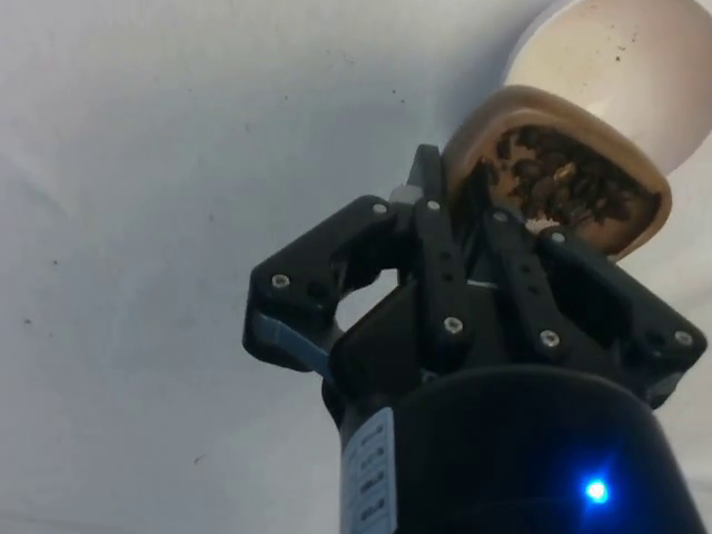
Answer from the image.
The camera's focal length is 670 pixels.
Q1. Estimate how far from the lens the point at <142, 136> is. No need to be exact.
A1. ~41cm.

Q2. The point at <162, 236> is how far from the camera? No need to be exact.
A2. ~45cm.

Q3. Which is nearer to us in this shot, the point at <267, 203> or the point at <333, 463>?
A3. The point at <267, 203>.

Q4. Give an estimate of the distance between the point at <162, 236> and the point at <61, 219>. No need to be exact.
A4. ~6cm.

